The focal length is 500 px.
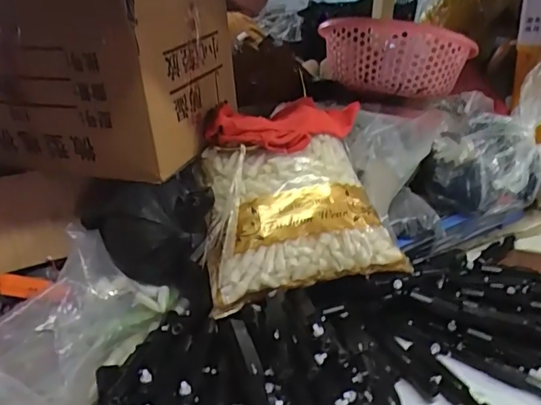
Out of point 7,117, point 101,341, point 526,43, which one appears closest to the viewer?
point 101,341

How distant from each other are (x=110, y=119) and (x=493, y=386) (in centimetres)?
51.2

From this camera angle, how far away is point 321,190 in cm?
59.2

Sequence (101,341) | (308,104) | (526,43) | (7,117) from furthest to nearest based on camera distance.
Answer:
(526,43)
(308,104)
(7,117)
(101,341)

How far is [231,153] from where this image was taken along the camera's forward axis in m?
0.641

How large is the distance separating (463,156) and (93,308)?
53.9 cm

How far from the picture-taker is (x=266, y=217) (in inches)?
22.70

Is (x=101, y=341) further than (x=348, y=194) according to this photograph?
No

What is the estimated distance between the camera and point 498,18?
1.013 metres

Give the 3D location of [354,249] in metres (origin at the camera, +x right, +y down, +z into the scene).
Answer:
(0.100, 0.056, 0.593)

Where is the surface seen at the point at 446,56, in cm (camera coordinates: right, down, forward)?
(30.0, -24.9, 83.8)

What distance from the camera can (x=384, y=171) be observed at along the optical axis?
0.669m

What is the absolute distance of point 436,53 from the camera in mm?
824

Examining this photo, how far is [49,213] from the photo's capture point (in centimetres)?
63.7

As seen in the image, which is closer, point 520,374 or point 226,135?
point 520,374

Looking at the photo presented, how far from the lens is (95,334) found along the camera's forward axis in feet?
1.758

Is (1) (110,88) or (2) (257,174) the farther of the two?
(2) (257,174)

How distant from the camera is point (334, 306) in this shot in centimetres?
61.7

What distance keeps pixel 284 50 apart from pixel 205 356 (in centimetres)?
61.2

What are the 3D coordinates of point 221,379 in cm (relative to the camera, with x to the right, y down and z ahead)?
(-4.6, 17.0, 48.9)

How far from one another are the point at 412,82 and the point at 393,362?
49.0 cm

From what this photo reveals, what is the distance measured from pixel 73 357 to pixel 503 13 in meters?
0.998

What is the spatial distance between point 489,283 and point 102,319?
0.479 meters
